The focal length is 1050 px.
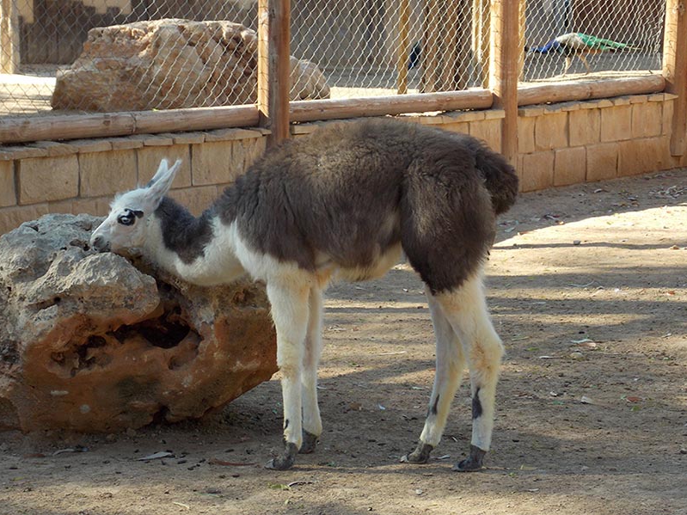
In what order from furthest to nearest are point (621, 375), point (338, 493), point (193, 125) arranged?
point (193, 125) > point (621, 375) > point (338, 493)

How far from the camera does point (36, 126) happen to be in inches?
338

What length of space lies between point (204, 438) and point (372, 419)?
0.94 m

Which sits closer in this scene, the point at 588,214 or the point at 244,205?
the point at 244,205

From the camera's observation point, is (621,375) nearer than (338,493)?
No

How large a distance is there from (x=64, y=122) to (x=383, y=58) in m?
10.7

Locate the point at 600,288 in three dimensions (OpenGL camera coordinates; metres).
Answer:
(2.07, -0.25, -8.51)

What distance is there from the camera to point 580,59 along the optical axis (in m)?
16.4

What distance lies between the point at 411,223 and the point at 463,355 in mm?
743

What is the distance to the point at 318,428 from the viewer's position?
5335 millimetres

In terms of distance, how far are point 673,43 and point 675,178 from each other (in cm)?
168

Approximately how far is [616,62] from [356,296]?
28.2 ft

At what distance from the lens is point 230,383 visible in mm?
5500

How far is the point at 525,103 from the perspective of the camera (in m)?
12.0

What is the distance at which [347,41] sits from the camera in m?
19.5

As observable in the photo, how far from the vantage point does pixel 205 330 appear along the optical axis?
5.28m

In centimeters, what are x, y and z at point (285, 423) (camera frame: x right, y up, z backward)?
(-28, -80, -504)

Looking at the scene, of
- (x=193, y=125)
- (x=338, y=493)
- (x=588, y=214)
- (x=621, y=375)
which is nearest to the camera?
(x=338, y=493)

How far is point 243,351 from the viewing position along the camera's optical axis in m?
5.43

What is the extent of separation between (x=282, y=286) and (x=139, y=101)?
26.3ft

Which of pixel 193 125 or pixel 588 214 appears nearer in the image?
pixel 193 125

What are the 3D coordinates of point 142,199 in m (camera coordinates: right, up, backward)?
(-1.01, 0.29, -5.30)

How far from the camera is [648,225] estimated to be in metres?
10.8
